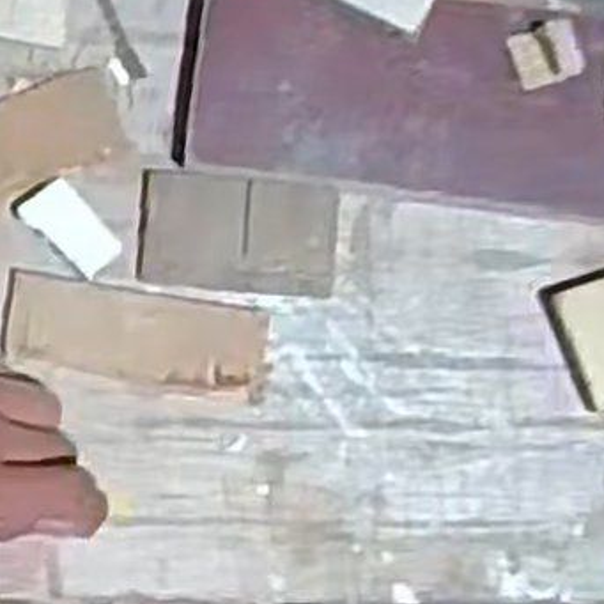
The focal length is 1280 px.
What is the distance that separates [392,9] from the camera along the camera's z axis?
55.2 cm

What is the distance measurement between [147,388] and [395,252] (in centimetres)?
12.3

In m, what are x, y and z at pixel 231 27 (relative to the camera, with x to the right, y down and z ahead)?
(-0.031, -0.121, 0.554)

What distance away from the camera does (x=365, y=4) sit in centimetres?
55.2

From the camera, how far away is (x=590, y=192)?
56.9 cm

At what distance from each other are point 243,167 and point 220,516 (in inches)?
5.80

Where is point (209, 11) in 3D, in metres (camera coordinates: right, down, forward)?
(-0.040, -0.129, 0.558)

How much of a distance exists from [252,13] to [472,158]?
114 mm

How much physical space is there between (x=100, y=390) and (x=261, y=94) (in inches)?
5.71

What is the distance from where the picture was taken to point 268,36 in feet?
1.814

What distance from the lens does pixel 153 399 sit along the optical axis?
1.795 ft

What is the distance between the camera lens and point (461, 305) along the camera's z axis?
1.869 ft

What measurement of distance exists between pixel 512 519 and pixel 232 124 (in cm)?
20.1

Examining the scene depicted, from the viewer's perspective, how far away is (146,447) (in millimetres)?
545

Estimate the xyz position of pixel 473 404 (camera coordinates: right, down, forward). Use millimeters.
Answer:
(71, 42, 565)

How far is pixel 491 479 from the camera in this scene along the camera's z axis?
559mm

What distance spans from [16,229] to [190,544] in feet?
0.498

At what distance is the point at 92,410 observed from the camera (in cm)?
54.3
